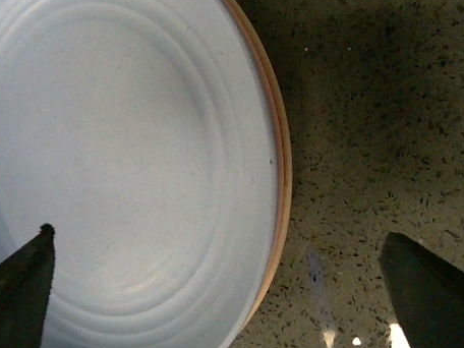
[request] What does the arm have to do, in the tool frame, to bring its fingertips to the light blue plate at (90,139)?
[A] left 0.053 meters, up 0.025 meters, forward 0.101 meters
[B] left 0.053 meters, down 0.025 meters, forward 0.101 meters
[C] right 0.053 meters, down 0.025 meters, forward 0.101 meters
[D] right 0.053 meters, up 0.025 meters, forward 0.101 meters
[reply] B
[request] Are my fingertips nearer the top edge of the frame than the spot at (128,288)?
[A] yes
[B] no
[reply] A
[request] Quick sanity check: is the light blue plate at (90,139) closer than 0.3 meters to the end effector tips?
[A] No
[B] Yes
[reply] B
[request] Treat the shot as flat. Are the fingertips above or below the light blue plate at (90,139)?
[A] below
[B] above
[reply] A
